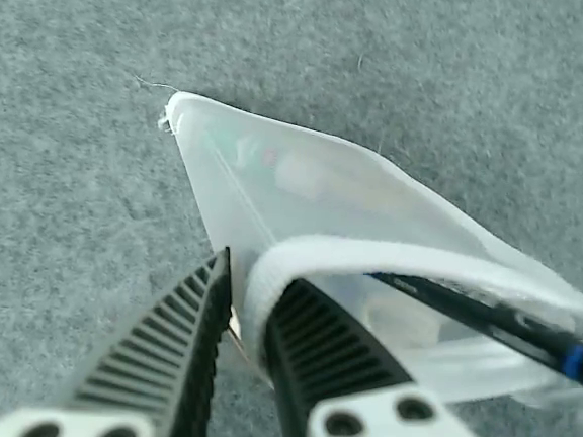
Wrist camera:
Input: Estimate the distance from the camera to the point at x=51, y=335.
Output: 27.8 centimetres
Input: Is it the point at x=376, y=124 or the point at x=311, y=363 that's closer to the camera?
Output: the point at x=311, y=363
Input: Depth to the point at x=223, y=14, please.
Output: 32.9 centimetres
